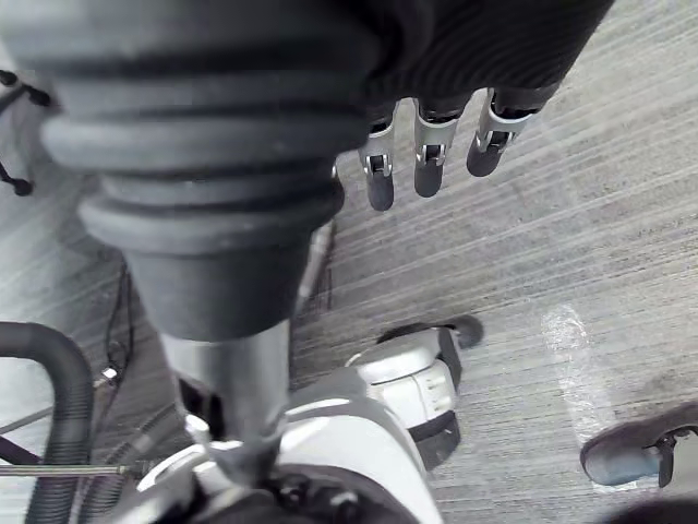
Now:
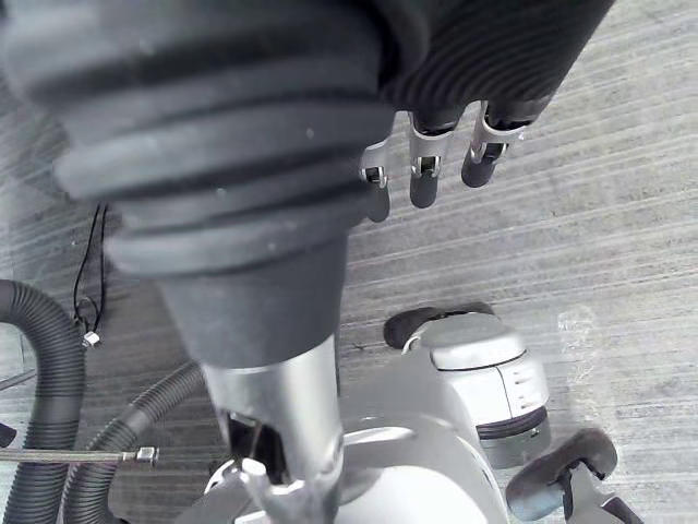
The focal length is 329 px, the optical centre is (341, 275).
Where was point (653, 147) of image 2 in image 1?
[609, 146]
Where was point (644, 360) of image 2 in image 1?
[636, 355]
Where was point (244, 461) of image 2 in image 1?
moved
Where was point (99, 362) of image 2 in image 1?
[131, 401]
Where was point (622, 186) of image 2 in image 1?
[583, 185]
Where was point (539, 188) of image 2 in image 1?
[505, 198]
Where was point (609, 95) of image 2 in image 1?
[558, 104]
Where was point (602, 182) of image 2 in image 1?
[563, 185]
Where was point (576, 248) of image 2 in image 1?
[548, 250]
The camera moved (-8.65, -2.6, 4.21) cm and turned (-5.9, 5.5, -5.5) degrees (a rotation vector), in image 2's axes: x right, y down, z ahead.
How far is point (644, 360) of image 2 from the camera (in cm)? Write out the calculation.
Match in image 1: (636, 355)
Lens distortion: small
Corrected for the turn = (636, 355) rotated by (5.9, -5.5, 5.5) degrees = (571, 339)
Parallax in x = 571 - 644 = -73 px
Pixels from centre = 571 - 341 = 230 px
Depth = (focal length * move right - pixels from centre * move ahead) / parallax = (329 * (-8.65) - 230 * 4.21) / (-73) = (-2845.85 - 968.3) / (-73) = -3814.15 / (-73) = 52.2 cm
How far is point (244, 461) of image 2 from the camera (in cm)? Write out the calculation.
Match in image 1: it moved, so can't triangulate
Estimated depth: about 6.2 cm
